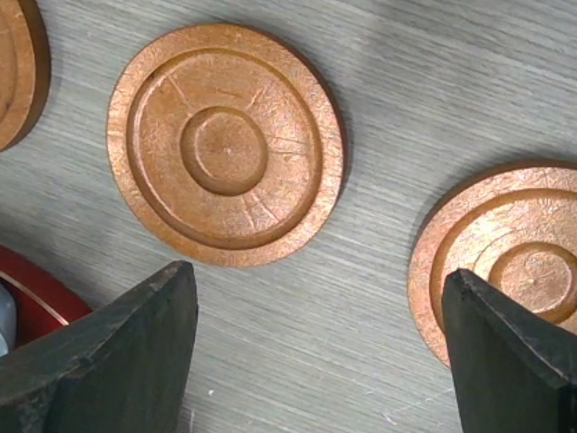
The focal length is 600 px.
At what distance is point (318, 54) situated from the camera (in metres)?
0.25

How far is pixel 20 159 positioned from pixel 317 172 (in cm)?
15.3

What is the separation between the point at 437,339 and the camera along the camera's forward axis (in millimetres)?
268

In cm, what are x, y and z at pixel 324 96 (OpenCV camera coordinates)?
(1.5, -4.9, 24.4)

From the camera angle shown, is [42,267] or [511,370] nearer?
[511,370]

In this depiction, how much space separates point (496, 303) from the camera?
0.11 meters

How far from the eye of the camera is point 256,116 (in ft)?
0.84

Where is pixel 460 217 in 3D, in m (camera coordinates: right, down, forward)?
(0.072, 0.001, 0.247)

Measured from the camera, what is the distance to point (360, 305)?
285mm

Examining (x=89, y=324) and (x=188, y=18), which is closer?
(x=89, y=324)

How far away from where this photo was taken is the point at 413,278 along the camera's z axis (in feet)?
0.86

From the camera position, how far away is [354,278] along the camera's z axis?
0.923 feet

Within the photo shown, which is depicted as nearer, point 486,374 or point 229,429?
point 486,374

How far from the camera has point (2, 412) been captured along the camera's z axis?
0.07 meters

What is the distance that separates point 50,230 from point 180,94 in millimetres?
110

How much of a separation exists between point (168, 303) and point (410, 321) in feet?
0.59

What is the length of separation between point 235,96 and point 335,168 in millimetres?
52

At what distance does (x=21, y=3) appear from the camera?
265 mm

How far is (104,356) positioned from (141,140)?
194mm

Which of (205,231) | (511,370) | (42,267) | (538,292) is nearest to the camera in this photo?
(511,370)

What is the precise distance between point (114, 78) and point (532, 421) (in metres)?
0.24

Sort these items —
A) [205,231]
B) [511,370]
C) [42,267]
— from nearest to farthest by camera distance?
[511,370] → [205,231] → [42,267]

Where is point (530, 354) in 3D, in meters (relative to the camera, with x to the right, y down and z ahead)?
(0.036, 0.020, 0.085)
